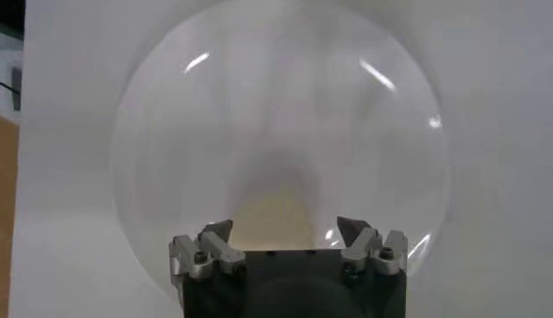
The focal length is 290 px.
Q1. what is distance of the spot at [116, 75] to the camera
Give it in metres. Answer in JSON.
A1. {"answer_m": 0.290}

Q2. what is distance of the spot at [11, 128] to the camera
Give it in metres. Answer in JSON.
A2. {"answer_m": 1.073}

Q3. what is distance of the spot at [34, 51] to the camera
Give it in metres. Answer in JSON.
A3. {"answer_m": 0.288}

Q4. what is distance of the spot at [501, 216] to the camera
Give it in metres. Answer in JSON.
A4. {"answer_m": 0.298}

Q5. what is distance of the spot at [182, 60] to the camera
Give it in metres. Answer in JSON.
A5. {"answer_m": 0.271}

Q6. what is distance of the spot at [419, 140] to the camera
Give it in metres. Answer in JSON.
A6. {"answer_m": 0.286}

